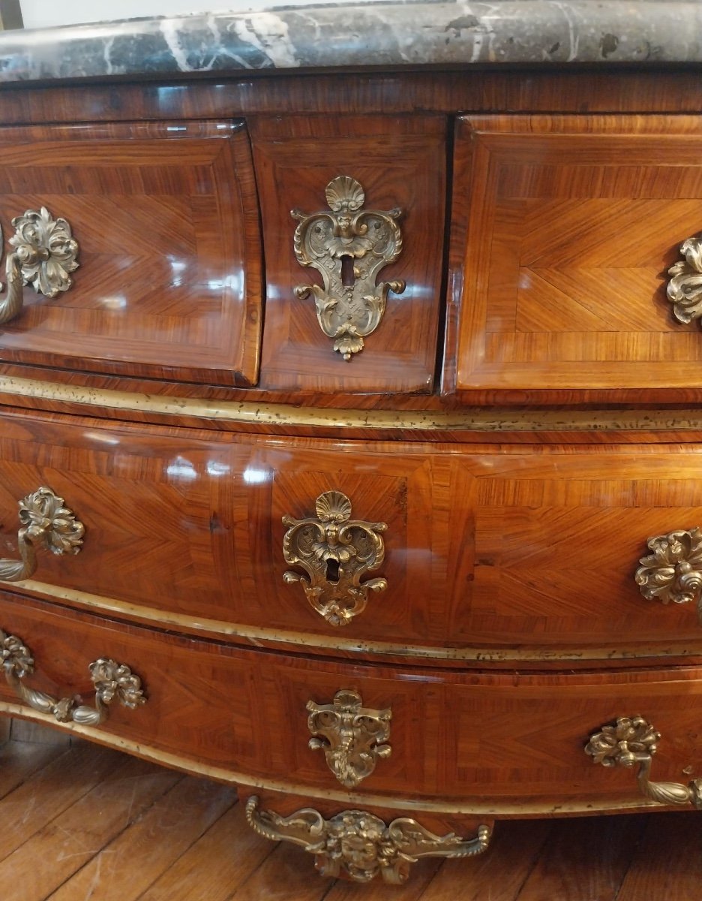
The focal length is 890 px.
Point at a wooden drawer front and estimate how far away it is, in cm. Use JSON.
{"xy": [418, 264], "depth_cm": 62.6}
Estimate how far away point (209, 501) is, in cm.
67.1
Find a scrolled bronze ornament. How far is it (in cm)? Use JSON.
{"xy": [361, 841], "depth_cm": 76.2}
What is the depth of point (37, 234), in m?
0.672
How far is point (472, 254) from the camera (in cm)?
60.9
